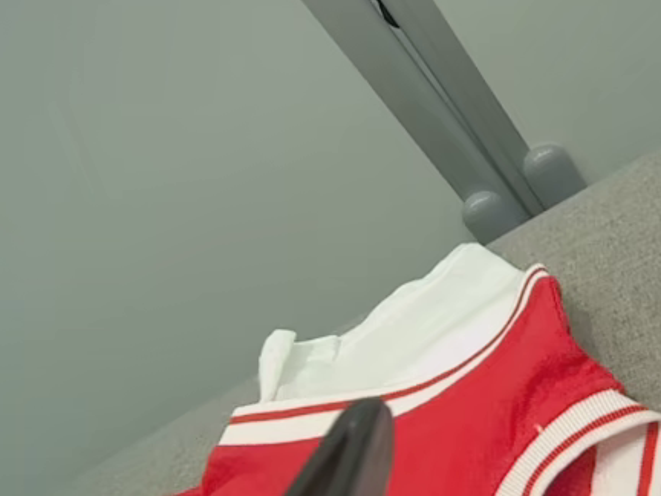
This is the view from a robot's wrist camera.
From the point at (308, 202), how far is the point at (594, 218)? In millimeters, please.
Approximately 339 millimeters.
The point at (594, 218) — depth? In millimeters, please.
I'd say 268 millimeters.
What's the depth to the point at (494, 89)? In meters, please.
0.531 meters or so.
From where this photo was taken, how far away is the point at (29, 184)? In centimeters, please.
It's about 59.5 centimeters away.
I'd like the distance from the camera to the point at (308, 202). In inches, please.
Roughly 23.2 inches from the viewpoint.
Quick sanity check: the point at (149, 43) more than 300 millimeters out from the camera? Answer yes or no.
yes
